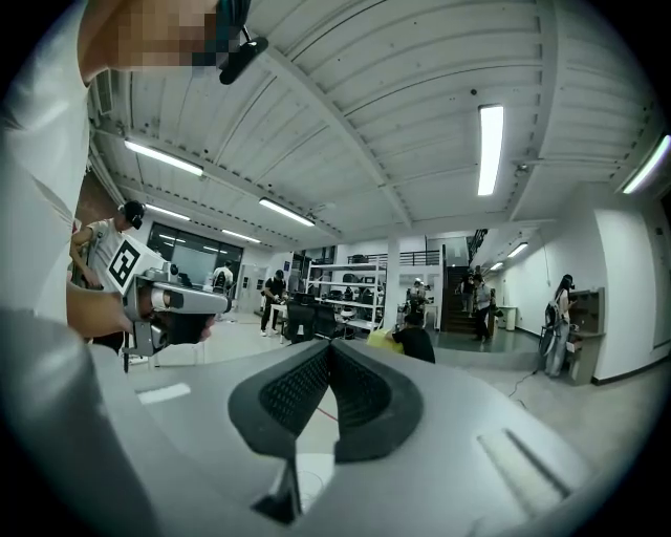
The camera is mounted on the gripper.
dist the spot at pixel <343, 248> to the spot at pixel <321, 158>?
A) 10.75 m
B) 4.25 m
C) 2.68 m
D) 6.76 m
B
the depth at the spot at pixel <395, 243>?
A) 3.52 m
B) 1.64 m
A
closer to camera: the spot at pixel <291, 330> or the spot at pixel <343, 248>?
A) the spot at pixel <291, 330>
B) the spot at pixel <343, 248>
A
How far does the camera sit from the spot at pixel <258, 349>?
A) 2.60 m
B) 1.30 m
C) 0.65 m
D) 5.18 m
A
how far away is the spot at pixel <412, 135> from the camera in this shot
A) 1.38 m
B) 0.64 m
A
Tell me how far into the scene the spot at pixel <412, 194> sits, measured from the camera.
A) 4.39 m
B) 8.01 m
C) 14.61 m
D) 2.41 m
D
